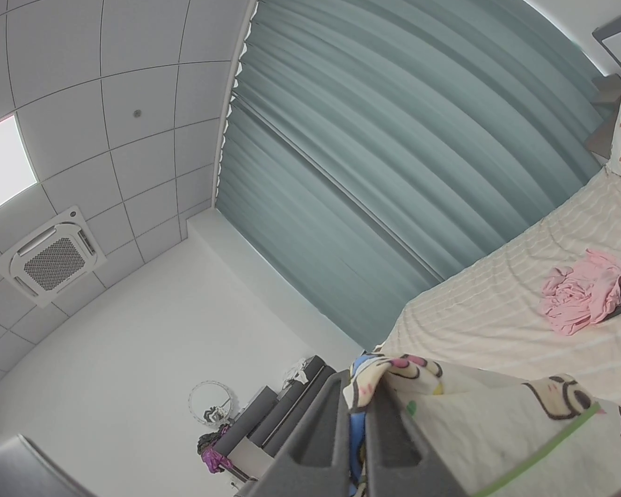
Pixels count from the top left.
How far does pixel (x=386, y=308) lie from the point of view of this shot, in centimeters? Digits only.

228.7

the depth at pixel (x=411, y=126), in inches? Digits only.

52.2

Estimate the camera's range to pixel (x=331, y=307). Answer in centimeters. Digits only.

287.2

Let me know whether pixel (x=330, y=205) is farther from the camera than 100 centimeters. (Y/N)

Y

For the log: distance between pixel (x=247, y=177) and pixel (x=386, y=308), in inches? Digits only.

79.5

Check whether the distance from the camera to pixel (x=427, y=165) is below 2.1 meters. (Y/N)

Y

